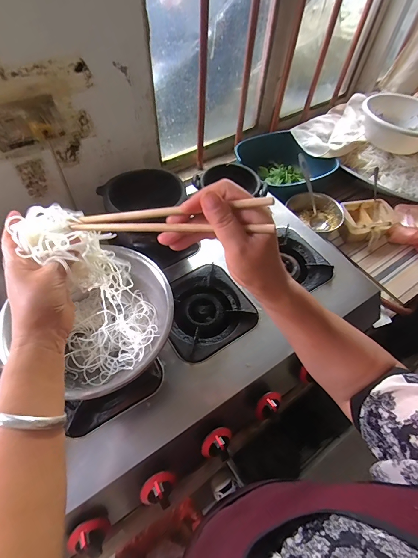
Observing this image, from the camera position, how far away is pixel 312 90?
1.075m

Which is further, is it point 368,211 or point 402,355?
point 402,355

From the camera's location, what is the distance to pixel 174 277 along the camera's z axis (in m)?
0.639

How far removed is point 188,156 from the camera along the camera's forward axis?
3.001 feet

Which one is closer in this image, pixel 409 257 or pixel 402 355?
pixel 409 257

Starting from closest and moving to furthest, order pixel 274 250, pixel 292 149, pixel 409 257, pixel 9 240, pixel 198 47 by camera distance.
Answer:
pixel 274 250, pixel 9 240, pixel 198 47, pixel 409 257, pixel 292 149

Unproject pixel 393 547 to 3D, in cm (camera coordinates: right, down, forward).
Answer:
(12.1, 17.7, 19.3)

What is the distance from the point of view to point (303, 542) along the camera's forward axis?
236 mm

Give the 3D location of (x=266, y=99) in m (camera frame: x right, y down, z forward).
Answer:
(0.193, -0.595, 0.974)

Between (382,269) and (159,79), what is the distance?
75.9 cm

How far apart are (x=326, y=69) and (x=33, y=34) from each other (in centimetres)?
93.6

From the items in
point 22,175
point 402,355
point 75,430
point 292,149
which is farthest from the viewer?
point 402,355

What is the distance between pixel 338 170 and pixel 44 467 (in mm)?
1012

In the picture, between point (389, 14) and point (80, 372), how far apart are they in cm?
156.3

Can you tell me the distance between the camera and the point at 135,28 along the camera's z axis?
549 millimetres

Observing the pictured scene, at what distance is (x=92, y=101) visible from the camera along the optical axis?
0.593 meters

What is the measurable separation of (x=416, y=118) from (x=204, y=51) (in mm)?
735

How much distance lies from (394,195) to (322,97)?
0.531m

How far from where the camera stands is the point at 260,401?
0.522 meters

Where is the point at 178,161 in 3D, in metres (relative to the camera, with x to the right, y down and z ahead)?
(-0.096, -0.365, 0.915)

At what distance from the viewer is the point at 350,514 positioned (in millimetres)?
233

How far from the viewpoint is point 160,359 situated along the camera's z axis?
549 mm

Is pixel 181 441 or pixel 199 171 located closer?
pixel 181 441
